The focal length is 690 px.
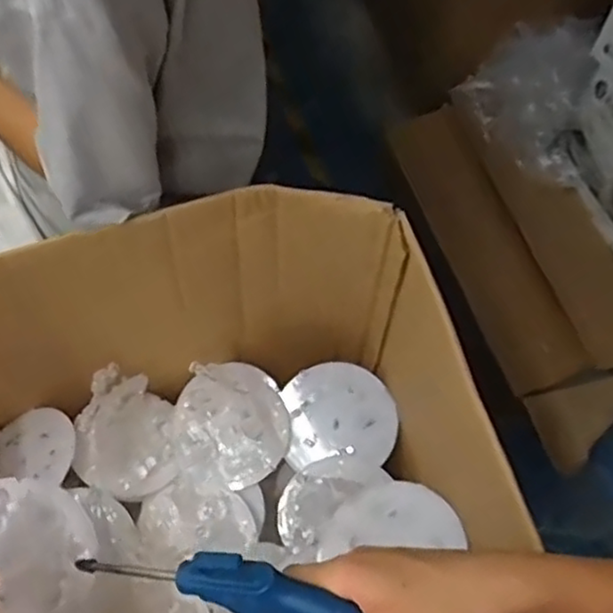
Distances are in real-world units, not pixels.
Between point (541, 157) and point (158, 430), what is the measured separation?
1.00m

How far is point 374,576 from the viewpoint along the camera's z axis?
0.37 meters

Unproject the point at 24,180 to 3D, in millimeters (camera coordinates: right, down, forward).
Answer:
(-291, -129, 695)

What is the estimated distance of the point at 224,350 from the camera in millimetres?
782

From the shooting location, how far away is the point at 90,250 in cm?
55.7

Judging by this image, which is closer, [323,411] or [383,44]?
[323,411]

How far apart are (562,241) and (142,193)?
99.3 centimetres

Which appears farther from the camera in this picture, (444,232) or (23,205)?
(444,232)

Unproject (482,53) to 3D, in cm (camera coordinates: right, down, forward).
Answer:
(35.0, -50.4, 147.7)

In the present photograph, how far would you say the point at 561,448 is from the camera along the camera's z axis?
1137 millimetres

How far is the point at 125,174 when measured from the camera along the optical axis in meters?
0.51

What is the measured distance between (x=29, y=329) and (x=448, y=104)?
1.02 m

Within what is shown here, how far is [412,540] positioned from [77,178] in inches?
15.48

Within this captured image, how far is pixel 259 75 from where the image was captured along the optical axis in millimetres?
620

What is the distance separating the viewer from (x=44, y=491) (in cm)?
54.8

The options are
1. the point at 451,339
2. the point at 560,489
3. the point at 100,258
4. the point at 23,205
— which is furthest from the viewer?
the point at 560,489

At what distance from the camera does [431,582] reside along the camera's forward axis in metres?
0.36

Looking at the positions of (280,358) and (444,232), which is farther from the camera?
(444,232)

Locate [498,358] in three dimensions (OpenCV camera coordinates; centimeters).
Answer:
(32.4, 9.4, 120.2)

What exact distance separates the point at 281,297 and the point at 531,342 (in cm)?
64.5

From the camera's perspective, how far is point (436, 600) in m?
0.35

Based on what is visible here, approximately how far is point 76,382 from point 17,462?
10.4 cm

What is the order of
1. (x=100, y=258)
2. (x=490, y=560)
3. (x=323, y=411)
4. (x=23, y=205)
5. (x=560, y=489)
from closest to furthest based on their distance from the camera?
(x=490, y=560), (x=100, y=258), (x=23, y=205), (x=323, y=411), (x=560, y=489)
